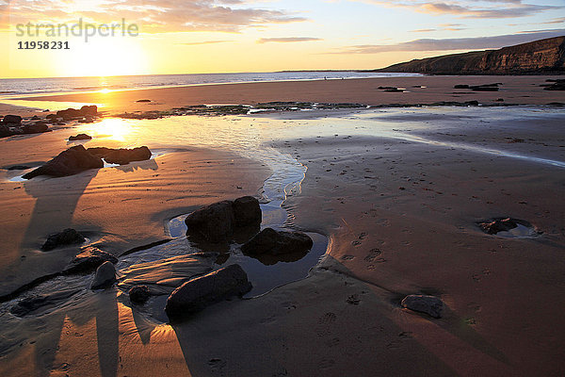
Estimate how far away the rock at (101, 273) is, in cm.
422.3
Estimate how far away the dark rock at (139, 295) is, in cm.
394.1
